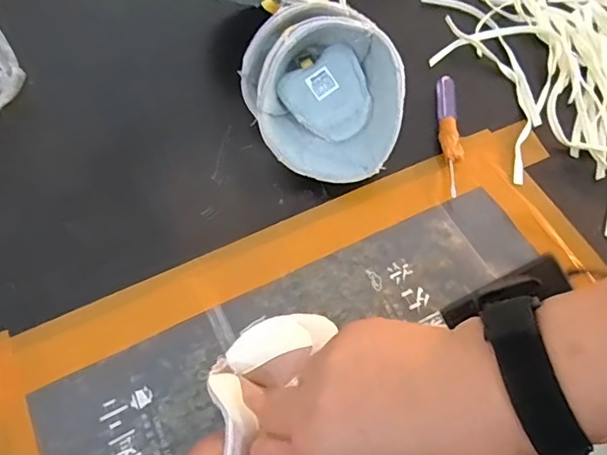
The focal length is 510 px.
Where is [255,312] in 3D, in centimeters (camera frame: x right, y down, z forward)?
(-3.3, 5.8, 35.3)

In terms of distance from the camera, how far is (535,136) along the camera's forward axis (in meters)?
0.428

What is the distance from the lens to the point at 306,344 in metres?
0.321

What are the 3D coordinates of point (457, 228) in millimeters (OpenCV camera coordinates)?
(119, 0, 385)

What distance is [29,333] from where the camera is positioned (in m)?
0.354

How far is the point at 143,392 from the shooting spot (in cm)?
33.1

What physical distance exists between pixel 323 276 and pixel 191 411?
0.124 metres

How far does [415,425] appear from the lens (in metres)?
0.216

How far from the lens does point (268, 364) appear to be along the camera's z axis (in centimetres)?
31.7

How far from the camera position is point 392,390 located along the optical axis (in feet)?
0.731

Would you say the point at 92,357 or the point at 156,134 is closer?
the point at 92,357

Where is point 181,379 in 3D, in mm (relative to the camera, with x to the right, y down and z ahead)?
(-78, 98, 332)

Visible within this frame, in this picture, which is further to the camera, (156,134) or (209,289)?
(156,134)

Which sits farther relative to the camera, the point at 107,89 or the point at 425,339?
the point at 107,89

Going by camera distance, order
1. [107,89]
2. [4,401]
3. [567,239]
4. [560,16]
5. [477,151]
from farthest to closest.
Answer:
1. [107,89]
2. [560,16]
3. [477,151]
4. [567,239]
5. [4,401]

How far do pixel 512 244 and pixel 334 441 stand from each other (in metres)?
0.229

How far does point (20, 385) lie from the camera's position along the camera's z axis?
33.5 cm

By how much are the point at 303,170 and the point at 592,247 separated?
227mm

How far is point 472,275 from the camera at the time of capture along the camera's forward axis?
36.1 centimetres

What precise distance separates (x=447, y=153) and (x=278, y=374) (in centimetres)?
22.2

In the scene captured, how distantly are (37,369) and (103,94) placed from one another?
1.234ft

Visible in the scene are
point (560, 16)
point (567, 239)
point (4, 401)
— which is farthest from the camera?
point (560, 16)

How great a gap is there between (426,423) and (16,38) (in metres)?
0.563
